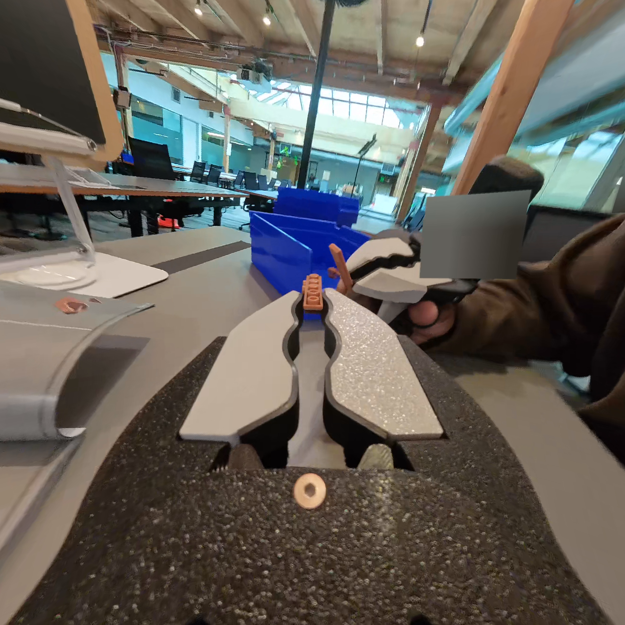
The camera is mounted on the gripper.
Subtracting the depth of the stubby plate near <312, 297> from that of the grey bench near <202, 297> gives 251 mm.
Comparing the point at <476, 118> and the point at <204, 418>, the smaller distance from the camera belongs to the point at <204, 418>.
The camera sees the point at <150, 382> at a depth of 220 mm.
The point at <225, 255> is farther from the camera than the point at <2, 587> by 460 mm.
